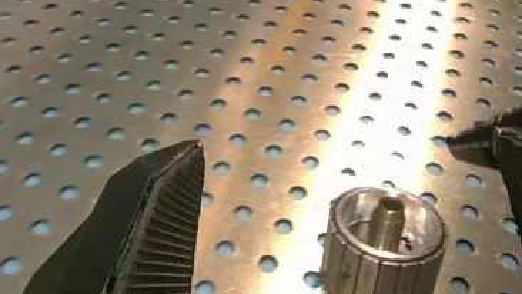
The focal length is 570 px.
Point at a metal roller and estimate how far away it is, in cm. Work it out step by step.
Position in the image: (384, 237)
Endpoints: (326, 243), (440, 262)
Span in pixels = √((440 - 326)² + (262 - 243)²) = 116 px
True span ≈ 3.4 cm
Depth = focal length · true span / span in pixels = 570 · 3.4 / 116 = 16.7 cm
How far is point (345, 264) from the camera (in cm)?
16.5
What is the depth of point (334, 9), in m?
0.286
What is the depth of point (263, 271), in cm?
17.6
